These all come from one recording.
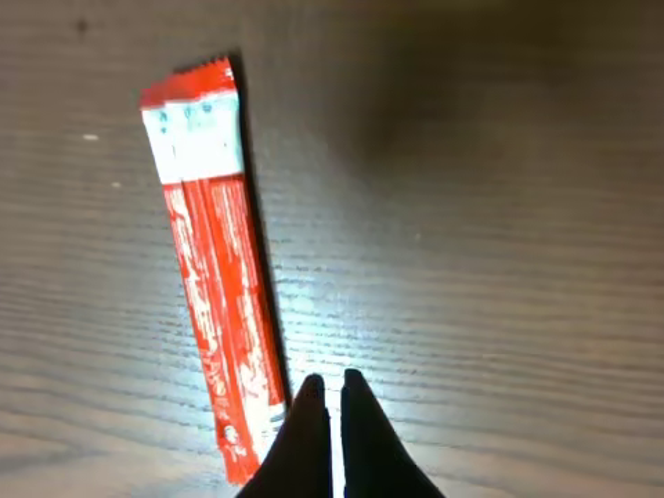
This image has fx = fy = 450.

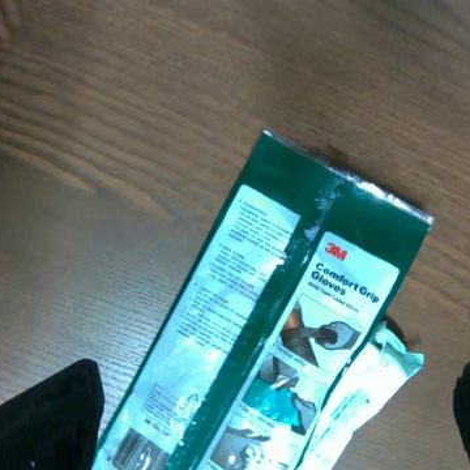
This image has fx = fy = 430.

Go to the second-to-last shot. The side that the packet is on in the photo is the left.
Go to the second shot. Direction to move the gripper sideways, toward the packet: right.
